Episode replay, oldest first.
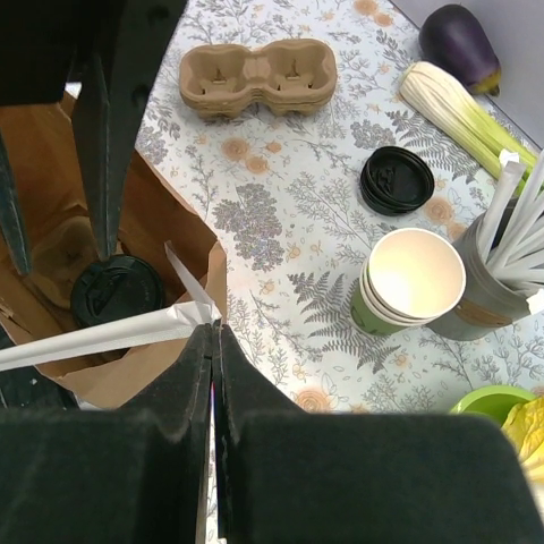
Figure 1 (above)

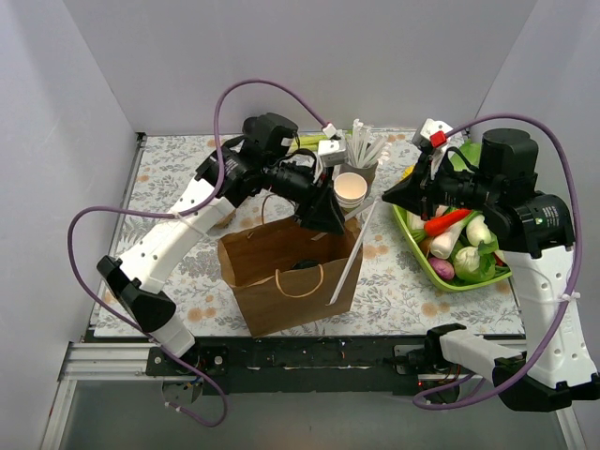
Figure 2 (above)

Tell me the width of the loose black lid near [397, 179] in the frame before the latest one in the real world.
9.1 cm
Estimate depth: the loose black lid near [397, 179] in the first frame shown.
58.0 cm
